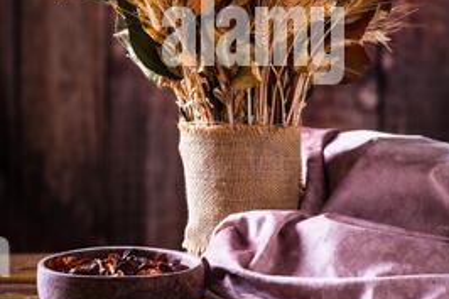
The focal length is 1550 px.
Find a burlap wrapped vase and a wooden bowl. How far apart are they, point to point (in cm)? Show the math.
Burlap wrapped vase: pixel (237, 173), depth ≈ 126.1 cm
Wooden bowl: pixel (120, 291), depth ≈ 109.7 cm
Difference in the image plane ≈ 10.8 cm
Depth difference = 126.1 - 109.7 = 16.4 cm
Total distance = √(difference in the image plane² + depth difference²) = √(10.8² + 16.4²) = 19.6 cm
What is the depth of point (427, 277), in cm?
110.7
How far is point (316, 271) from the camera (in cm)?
115.4
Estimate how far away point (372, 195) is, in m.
1.238
